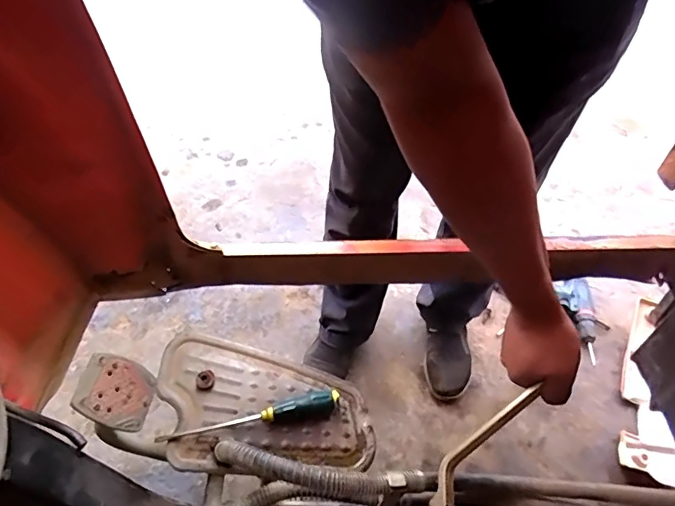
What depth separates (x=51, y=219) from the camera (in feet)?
2.192

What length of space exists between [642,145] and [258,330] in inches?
58.15

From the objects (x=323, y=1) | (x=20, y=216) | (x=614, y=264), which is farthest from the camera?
(x=614, y=264)

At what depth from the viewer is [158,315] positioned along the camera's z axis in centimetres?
118.2

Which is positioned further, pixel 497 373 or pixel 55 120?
pixel 497 373

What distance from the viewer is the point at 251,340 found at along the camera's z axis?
114.2 centimetres

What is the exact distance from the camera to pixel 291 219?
4.629 feet

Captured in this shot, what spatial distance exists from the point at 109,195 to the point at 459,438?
0.794 m

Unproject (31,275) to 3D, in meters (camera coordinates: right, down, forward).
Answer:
(-0.425, 0.031, 0.674)

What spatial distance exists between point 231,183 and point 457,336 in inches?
33.83

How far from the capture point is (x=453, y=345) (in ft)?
3.512

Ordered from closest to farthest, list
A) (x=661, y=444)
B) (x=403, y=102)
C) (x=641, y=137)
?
(x=403, y=102)
(x=661, y=444)
(x=641, y=137)

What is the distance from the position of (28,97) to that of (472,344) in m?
0.959

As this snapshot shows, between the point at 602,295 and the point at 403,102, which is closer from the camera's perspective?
the point at 403,102

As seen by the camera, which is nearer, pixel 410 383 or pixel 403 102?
pixel 403 102

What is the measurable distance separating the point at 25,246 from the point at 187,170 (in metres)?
0.955

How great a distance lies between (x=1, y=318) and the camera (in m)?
0.649

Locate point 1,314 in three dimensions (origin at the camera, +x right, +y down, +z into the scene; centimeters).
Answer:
(-44.9, 8.2, 64.7)

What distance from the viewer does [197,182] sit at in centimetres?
153.0

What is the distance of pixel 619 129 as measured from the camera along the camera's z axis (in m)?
1.696

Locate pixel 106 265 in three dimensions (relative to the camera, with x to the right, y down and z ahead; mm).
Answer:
(-360, 19, 754)

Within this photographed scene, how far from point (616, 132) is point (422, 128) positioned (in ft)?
5.335

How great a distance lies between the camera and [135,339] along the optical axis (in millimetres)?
1172
